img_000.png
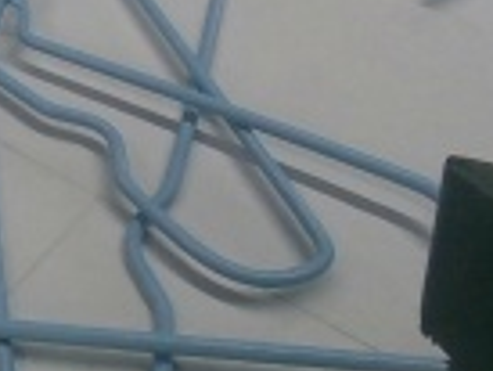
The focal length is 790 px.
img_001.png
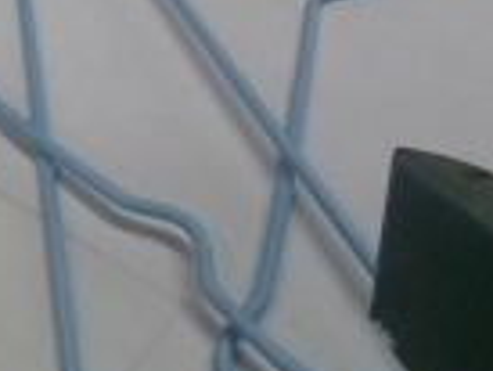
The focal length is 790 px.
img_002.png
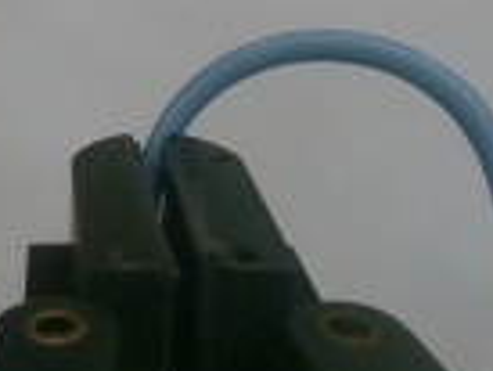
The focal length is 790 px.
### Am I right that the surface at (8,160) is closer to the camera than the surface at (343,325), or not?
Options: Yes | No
No

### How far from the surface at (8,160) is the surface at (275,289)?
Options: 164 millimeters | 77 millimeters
164 millimeters

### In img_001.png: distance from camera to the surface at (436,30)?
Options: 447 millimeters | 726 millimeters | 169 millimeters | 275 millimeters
275 millimeters

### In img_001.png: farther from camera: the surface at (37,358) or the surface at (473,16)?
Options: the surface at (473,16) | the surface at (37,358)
the surface at (473,16)

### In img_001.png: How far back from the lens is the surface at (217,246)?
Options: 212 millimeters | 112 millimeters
212 millimeters

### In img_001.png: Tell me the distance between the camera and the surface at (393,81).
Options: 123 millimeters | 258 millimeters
258 millimeters

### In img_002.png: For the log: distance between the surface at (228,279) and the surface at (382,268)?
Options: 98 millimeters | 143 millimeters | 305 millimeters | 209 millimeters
143 millimeters

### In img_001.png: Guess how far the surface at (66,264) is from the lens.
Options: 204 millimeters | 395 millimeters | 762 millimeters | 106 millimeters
204 millimeters

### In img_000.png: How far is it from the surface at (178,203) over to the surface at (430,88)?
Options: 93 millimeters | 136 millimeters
93 millimeters

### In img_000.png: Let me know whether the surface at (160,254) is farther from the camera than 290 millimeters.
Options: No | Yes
No

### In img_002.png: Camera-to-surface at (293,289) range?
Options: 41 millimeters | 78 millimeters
78 millimeters

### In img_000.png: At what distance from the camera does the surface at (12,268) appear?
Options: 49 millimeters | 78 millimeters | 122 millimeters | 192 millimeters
192 millimeters

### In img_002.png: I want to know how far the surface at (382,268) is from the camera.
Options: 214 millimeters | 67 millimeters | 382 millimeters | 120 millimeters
214 millimeters

